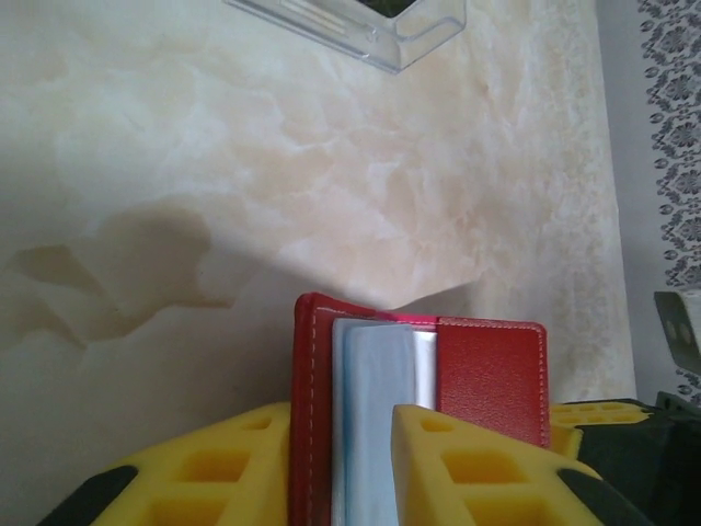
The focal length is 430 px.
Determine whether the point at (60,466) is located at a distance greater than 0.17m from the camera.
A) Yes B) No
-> B
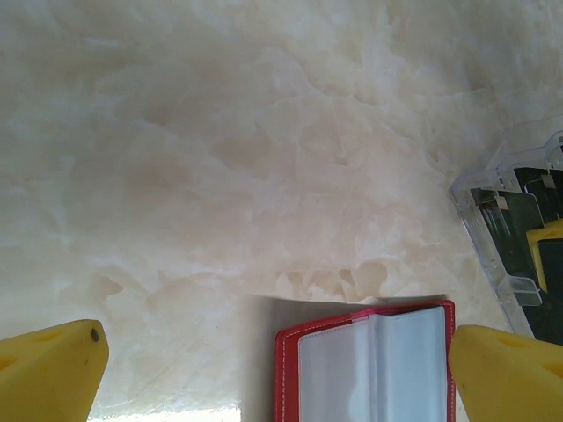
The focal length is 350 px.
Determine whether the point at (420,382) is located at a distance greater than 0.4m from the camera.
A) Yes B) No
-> B
